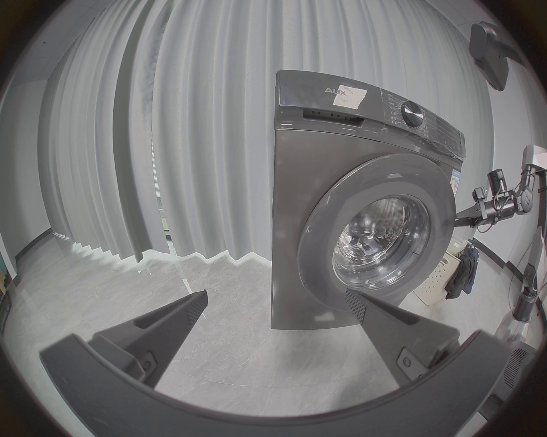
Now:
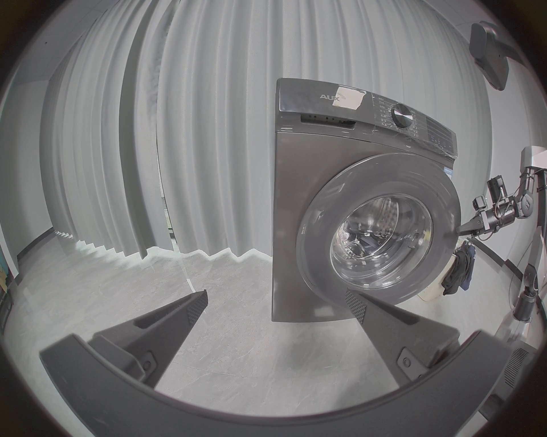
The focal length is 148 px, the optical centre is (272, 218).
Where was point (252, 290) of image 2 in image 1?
[251, 295]
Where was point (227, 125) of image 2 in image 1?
[224, 124]
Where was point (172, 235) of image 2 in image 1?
[168, 238]
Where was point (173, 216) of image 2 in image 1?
[170, 217]
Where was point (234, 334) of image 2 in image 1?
[232, 341]
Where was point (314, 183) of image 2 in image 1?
[318, 187]
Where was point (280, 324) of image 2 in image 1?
[280, 332]
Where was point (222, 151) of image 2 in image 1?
[219, 150]
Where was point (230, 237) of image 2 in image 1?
[228, 240]
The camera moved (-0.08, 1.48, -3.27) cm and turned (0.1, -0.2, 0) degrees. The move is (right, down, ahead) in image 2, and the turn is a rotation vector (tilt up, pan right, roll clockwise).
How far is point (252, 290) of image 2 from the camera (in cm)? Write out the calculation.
Same point in image 1: (251, 295)
Lens distortion: too large to triangulate
Depth ≈ 74.8 cm
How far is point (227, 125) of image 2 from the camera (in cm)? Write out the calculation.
Same point in image 1: (224, 124)
Lens distortion: too large to triangulate
Depth ≈ 66.0 cm
